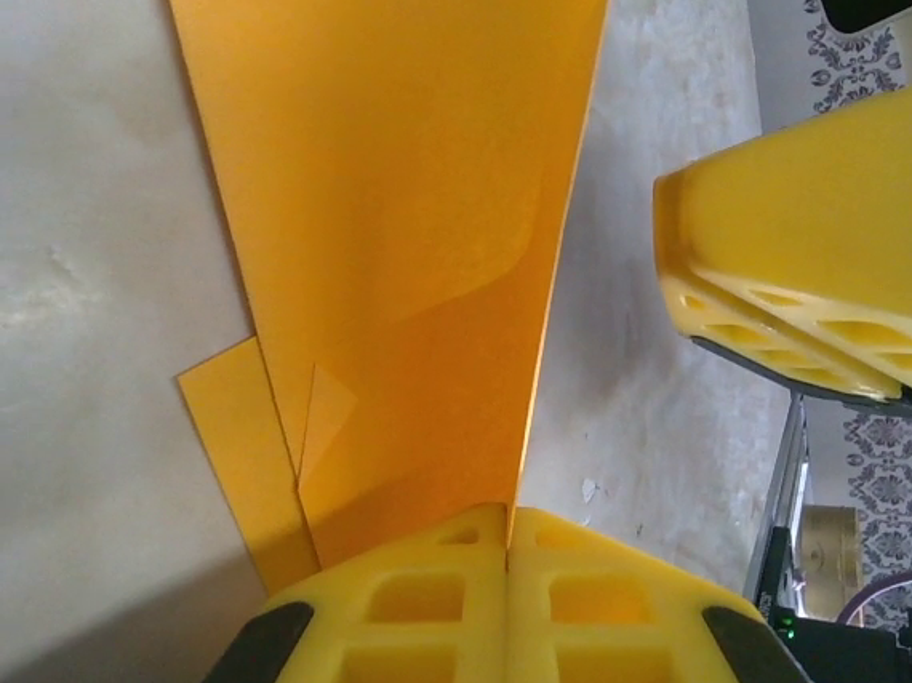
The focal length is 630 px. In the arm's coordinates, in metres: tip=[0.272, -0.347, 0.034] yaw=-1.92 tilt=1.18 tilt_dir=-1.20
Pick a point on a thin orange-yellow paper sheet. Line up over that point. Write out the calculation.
Thin orange-yellow paper sheet: pixel (392, 72)
Where the gripper would land: (401, 528)
Offset right in the picture ≈ -0.027 m
Offset up in the picture ≈ 0.063 m
Picture right, in the arm's axes = (cos(yaw), sin(yaw)) = (cos(-1.92), sin(-1.92)) = (-0.342, -0.940)
Picture up, in the arm's axes = (-sin(yaw), cos(yaw)) = (0.940, -0.342)
Move = offset right × picture right + offset up × picture up = -0.027 × (-0.342, -0.940) + 0.063 × (0.940, -0.342) = (0.068, 0.004) m
Goal = tip + move = (0.272, -0.347) + (0.068, 0.004) = (0.340, -0.343) m
Distance to move = √(0.068² + 0.004²) = 0.068 m
Lined up already (within 0.02 m)? 0.068 ≥ 0.02, so no
